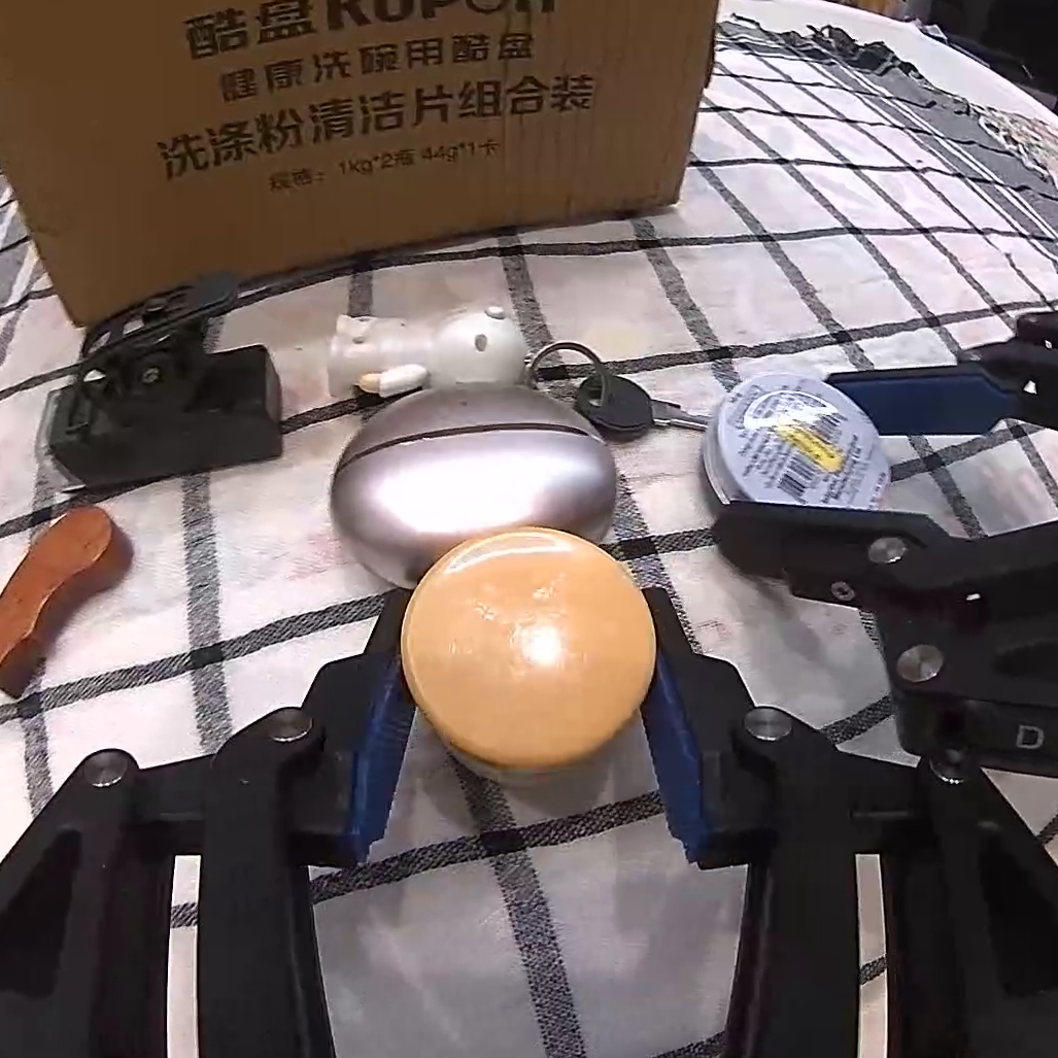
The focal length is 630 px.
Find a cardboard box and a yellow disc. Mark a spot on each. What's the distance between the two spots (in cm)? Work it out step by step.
Cardboard box: pixel (295, 37), depth: about 13.4 cm
Yellow disc: pixel (523, 632), depth: about 9.3 cm
Difference in the image plane: about 14.9 cm
Depth difference = 13.4 - 9.3 = 4.1 cm
Straight-line distance = sqrt(difference in the image plane^2 + depth difference^2) = sqrt(14.9^2 + 4.1^2) = 15.5 cm
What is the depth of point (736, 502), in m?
0.14
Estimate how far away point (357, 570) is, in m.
0.14
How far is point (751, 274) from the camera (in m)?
0.21
